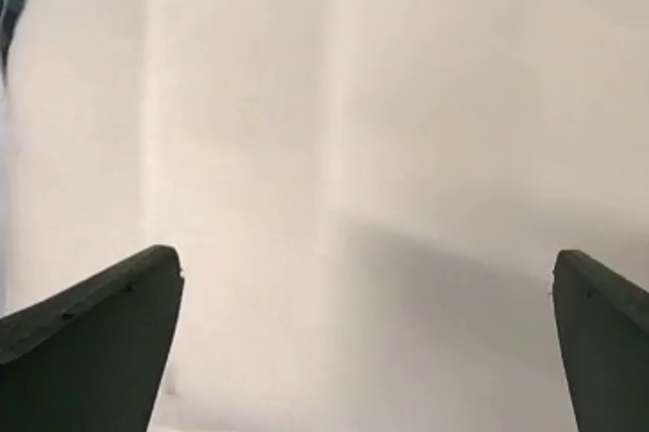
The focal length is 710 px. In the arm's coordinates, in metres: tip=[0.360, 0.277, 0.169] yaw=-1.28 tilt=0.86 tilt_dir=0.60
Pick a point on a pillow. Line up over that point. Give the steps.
Pillow: pixel (412, 109)
Going straight down, the gripper lands at: (472, 211)
Offset right in the picture ≈ -0.022 m
Offset up in the picture ≈ 0.036 m
Picture right, in the arm's axes = (cos(yaw), sin(yaw)) = (cos(-1.28), sin(-1.28)) = (0.287, -0.958)
Picture up, in the arm's axes = (-sin(yaw), cos(yaw)) = (0.958, 0.287)
Move = offset right × picture right + offset up × picture up = -0.022 × (0.287, -0.958) + 0.036 × (0.958, 0.287) = (0.028, 0.031) m
Target = tip + move = (0.360, 0.277) + (0.028, 0.031) = (0.388, 0.308) m
Distance to move = √(0.028² + 0.031²) = 0.042 m
Lined up already (within 0.02 m)? 0.042 ≥ 0.02, so no
